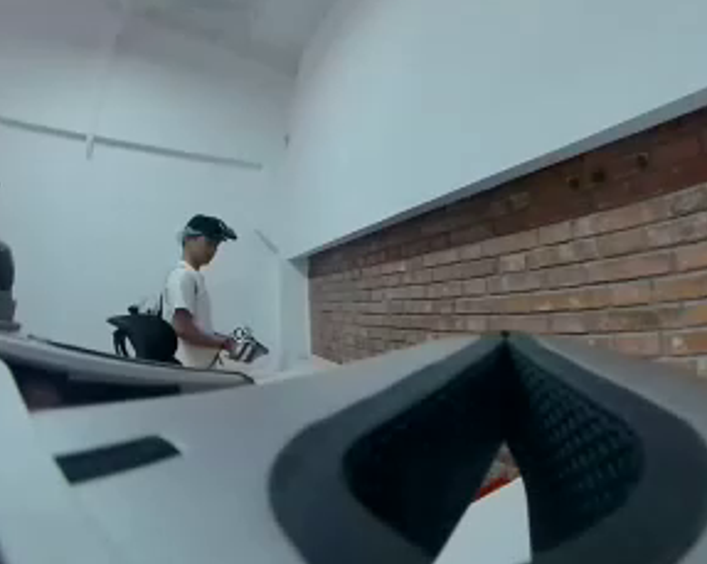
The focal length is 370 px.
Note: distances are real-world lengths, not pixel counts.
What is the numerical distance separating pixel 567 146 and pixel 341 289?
1792mm

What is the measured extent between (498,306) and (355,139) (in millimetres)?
1095

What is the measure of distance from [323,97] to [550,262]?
1.956 meters

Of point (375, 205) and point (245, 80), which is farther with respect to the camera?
point (245, 80)

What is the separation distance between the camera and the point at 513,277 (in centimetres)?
103.9

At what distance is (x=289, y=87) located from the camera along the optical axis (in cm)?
321.7

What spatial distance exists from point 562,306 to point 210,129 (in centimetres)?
302.0

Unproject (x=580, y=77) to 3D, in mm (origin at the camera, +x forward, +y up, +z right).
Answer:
(601, 420, 463)

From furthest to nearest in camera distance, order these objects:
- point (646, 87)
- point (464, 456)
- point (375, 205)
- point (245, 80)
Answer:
1. point (245, 80)
2. point (375, 205)
3. point (646, 87)
4. point (464, 456)

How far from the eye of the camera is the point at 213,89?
3.034 m

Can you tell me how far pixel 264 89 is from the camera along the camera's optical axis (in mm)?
3154

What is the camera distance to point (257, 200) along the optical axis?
3.079 metres

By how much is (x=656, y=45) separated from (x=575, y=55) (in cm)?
20.4

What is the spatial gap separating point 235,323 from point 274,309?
30.2 centimetres

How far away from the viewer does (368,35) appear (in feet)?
5.583

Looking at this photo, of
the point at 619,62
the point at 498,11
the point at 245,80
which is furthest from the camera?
the point at 245,80

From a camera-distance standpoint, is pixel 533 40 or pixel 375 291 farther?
pixel 375 291

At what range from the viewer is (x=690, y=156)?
0.510 m

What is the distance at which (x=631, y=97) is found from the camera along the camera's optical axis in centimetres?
50.0

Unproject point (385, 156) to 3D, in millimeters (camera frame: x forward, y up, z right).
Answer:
(1468, 495, 111)

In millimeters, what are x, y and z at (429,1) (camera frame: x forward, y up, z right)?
(1158, 1064, 222)

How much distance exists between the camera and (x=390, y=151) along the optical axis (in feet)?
4.702

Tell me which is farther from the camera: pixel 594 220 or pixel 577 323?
pixel 577 323
